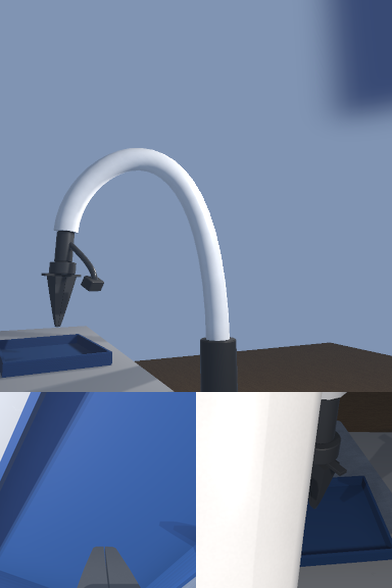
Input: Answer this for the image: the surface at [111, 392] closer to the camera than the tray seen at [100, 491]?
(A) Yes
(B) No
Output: A
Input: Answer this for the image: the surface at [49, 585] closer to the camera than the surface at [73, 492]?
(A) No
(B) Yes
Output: A
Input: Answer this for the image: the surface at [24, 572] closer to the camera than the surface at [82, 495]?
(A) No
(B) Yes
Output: A
